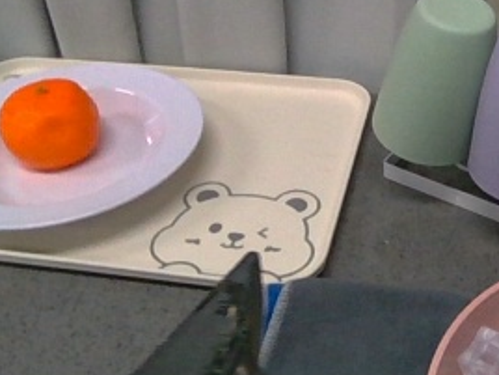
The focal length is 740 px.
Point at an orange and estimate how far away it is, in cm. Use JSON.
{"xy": [49, 120], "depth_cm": 57.3}
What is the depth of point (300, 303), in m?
0.449
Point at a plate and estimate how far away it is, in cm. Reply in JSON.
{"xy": [138, 138], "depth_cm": 64.2}
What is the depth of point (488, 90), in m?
0.470
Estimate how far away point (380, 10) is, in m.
0.671
